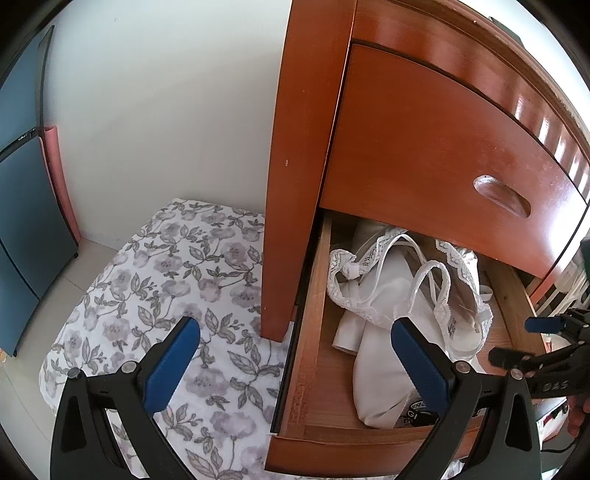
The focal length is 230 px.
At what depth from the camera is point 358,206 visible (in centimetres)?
19.4

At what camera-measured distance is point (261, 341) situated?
1.233 feet

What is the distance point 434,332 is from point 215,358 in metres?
0.329

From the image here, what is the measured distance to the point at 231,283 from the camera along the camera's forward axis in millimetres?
459

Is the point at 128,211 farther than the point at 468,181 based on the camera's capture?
Yes

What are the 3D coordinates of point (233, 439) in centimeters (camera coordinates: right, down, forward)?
(-9.1, 27.9, 24.2)

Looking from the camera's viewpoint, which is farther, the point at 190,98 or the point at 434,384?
the point at 190,98

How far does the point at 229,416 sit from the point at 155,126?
2.513 ft

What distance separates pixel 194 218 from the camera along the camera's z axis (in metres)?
0.600

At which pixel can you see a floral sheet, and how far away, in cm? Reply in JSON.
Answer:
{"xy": [166, 277], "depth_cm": 44.0}

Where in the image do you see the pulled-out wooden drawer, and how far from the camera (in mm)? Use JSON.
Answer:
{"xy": [312, 332], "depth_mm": 152}

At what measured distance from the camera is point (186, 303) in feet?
1.328

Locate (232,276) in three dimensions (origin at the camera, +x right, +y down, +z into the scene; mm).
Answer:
(-132, 50, 473)

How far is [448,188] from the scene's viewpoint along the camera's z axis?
162mm

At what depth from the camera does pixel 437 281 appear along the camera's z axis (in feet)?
0.653

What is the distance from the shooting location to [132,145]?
57.0 cm

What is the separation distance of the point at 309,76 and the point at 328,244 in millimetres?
155

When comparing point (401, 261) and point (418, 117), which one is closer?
point (418, 117)

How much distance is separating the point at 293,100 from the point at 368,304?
0.178 meters

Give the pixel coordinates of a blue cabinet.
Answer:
(22, 184)

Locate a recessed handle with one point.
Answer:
(501, 194)
